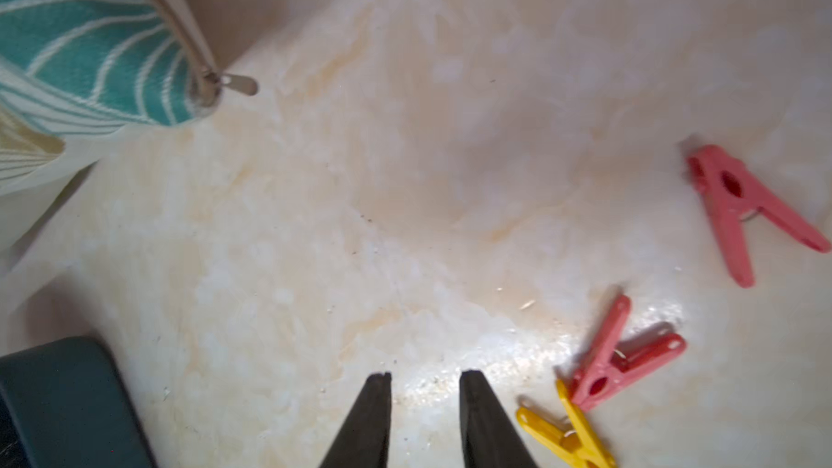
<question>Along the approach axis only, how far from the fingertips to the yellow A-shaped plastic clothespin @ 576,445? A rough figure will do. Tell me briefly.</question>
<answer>Still 3 cm.</answer>
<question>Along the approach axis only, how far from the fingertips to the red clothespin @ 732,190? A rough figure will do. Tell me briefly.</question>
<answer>Still 6 cm.</answer>
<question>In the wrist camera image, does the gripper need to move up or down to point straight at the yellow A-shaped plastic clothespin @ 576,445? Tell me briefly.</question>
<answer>Down.</answer>
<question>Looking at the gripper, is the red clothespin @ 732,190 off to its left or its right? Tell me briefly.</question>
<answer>Right, no doubt.</answer>
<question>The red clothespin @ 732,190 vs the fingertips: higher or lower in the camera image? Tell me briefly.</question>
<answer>In the camera image, the red clothespin @ 732,190 appears higher than the fingertips.</answer>
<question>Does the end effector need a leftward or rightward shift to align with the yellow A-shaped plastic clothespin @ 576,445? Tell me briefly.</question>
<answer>Pretty sure it's right.</answer>
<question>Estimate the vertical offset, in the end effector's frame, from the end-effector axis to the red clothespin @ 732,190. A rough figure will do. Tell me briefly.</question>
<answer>That's 4 cm up, gripper frame.</answer>
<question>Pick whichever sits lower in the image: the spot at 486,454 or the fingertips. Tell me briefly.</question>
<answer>The spot at 486,454 is lower in the image.</answer>
